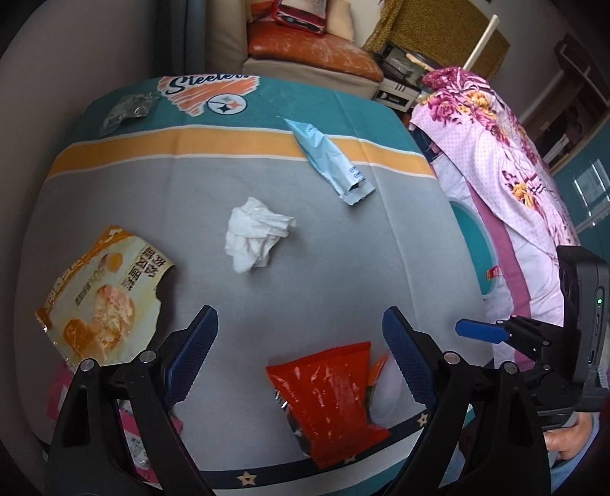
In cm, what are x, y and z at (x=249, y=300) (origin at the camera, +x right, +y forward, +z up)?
(-4.0, 18.5, -4.3)

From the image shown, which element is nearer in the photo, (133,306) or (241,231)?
(133,306)

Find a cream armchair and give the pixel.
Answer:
[229,42]

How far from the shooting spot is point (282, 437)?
143 mm

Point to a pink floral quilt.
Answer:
(496, 145)

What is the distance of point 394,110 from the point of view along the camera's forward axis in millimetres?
1270

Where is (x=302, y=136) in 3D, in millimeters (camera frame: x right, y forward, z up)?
(4, 235, 122)

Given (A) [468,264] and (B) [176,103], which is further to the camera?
(A) [468,264]

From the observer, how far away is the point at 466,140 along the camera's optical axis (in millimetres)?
498

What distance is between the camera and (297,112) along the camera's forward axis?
1.011 ft

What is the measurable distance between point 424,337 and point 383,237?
0.590 feet

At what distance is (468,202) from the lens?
1.777 ft

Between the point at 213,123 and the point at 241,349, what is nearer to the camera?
the point at 241,349

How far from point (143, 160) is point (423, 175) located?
39.6cm

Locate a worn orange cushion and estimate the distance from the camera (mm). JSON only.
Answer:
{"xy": [317, 57], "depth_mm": 715}

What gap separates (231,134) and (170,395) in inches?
10.81

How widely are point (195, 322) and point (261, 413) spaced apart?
11.0 cm

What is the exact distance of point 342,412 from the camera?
0.136 m

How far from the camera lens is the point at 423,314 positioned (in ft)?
0.735

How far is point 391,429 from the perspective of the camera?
0.163m
